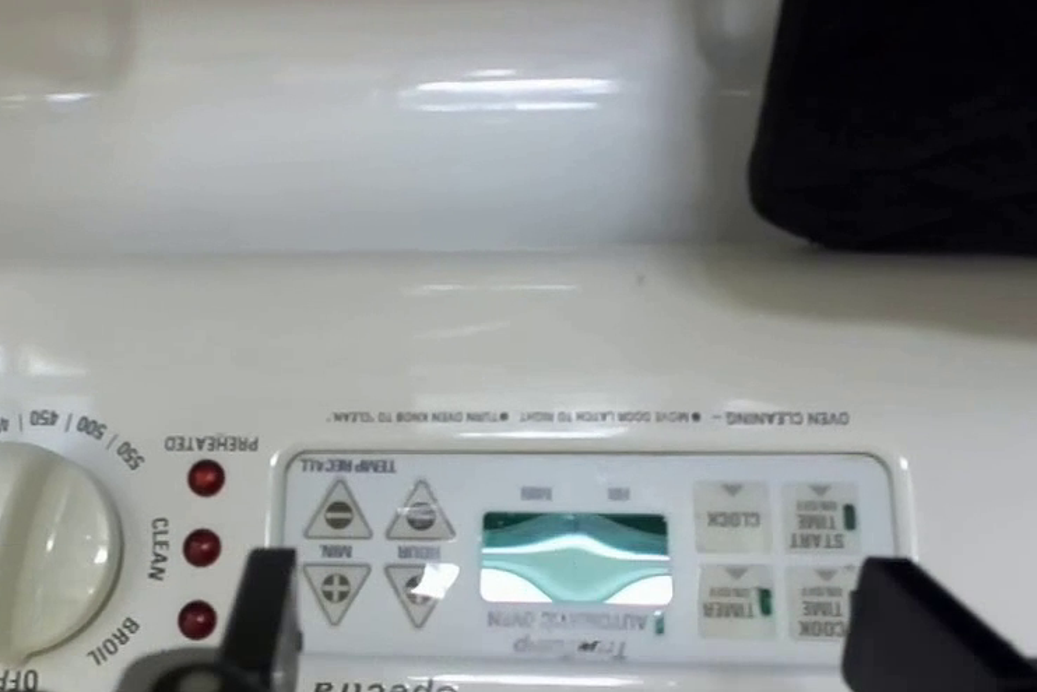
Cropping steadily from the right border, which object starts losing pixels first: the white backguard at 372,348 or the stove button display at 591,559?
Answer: the stove button display
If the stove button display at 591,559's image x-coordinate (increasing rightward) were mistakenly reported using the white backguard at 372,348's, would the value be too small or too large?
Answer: too small
